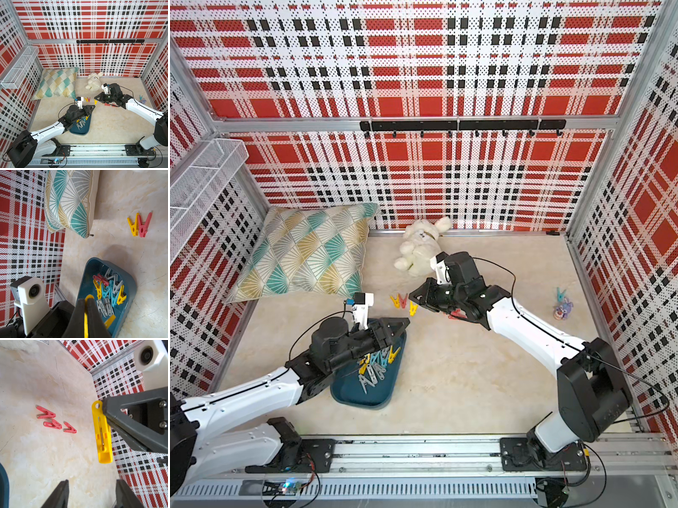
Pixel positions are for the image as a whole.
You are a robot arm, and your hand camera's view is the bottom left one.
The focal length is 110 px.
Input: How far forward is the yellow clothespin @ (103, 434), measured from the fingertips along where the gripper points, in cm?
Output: 1.8 centimeters
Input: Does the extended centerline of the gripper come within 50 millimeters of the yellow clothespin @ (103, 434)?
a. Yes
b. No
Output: a
